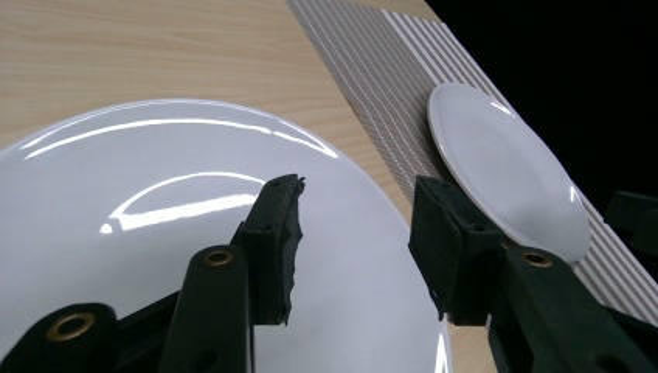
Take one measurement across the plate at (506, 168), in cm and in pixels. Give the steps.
Real size ≈ 19.7 cm
Opposite edges: (431, 95), (587, 251)
Apparent size = sqrt((587 - 431)^2 + (251 - 95)^2) = 221 px
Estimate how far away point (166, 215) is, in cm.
15.0
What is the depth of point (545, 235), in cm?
29.8
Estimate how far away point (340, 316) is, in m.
0.166
